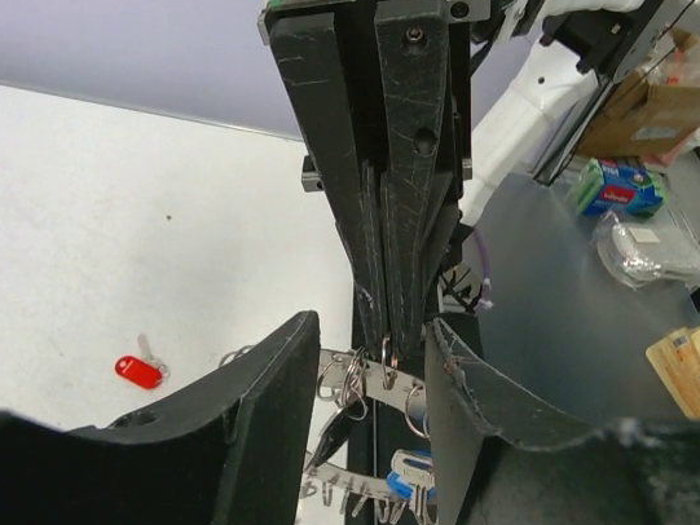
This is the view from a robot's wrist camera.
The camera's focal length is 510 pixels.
Prompt: The red key at pixel x=137, y=370: how far in front of the fingers, along the direction the hand points (mm)?
Response: 152 mm.

Prompt: The red key at pixel x=137, y=370: left or right of the hand?
Response: Left.

